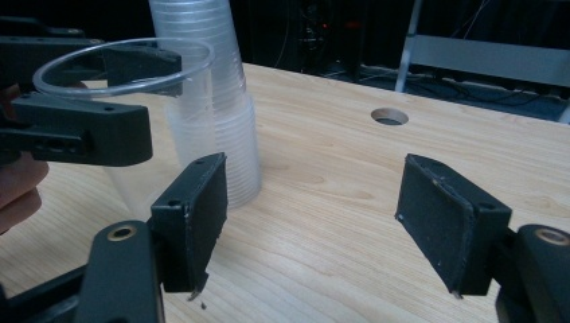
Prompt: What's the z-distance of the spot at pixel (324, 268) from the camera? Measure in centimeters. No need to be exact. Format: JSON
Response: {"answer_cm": 22}

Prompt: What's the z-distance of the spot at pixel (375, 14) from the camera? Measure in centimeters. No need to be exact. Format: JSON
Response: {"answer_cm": 197}

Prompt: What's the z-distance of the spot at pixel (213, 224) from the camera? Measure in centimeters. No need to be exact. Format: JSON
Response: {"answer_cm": 9}

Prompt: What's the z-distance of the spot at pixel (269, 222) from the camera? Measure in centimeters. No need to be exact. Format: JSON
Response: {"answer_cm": 26}

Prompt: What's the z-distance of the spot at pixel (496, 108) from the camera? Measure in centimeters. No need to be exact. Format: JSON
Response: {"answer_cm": 164}

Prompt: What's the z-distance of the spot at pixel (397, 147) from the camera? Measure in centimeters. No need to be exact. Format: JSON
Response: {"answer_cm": 34}

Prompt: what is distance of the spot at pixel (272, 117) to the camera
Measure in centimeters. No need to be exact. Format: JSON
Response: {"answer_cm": 41}

